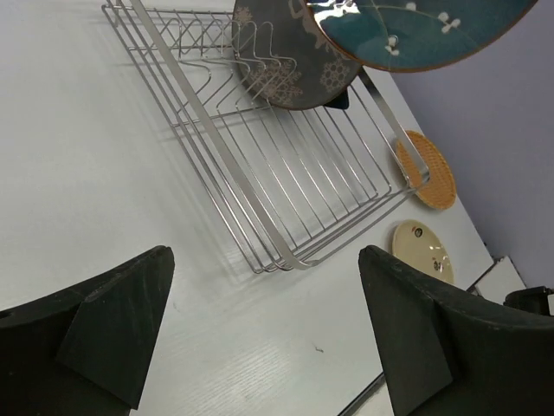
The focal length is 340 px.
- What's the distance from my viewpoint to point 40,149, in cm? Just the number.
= 31.6
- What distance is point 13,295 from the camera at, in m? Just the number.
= 0.265
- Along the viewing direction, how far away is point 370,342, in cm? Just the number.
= 44.9
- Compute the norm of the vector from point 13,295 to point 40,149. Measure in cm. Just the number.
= 13.6
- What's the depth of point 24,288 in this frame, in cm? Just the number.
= 27.1
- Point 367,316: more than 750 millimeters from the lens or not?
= Nope.
